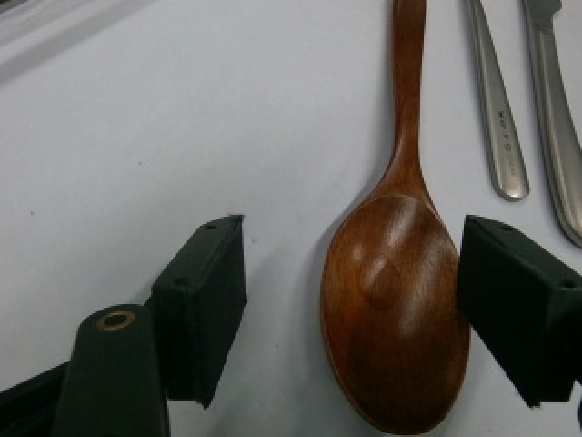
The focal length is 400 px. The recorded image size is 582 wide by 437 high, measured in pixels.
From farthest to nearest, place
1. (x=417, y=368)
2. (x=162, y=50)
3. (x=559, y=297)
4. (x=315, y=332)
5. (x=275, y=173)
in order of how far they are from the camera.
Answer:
(x=162, y=50), (x=275, y=173), (x=315, y=332), (x=417, y=368), (x=559, y=297)

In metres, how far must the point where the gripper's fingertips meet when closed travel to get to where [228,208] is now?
0.04

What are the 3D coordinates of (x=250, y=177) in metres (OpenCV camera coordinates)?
(-0.013, -0.014, 0.133)

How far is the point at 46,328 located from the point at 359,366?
0.08 meters

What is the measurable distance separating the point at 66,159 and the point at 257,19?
0.10m

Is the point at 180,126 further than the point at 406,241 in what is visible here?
Yes

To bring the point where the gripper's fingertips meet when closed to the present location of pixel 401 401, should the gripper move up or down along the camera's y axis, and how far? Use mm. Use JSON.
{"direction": "down", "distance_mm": 30}

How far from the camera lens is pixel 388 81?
0.16 metres

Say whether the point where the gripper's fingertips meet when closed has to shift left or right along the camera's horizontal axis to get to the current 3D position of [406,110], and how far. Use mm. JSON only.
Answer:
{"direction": "right", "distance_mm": 26}

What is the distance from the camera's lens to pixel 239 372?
10.5 centimetres

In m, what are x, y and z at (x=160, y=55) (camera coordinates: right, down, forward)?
(-0.050, -0.062, 0.154)

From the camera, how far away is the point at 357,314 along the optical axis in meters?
0.09

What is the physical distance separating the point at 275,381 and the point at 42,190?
0.09 meters

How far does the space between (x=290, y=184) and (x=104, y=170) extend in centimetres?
5.9

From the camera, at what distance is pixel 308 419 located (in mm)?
101

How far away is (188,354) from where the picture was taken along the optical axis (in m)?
0.07

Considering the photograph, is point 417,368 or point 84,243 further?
point 84,243

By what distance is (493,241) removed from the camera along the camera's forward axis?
0.07 meters

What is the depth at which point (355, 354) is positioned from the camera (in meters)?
0.08

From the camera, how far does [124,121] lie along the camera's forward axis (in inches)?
5.46

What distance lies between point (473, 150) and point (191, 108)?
0.11m

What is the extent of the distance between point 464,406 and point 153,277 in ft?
0.31

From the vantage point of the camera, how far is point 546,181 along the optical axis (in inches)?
5.63

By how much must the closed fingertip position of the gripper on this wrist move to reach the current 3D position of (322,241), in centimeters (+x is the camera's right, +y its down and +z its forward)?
(-0.7, 0.0, 1.2)

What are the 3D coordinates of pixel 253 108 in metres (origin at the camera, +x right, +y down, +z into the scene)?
(-0.013, -0.041, 0.147)

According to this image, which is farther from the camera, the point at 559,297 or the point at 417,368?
the point at 417,368

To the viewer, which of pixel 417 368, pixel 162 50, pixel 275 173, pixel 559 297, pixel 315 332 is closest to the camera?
pixel 559 297
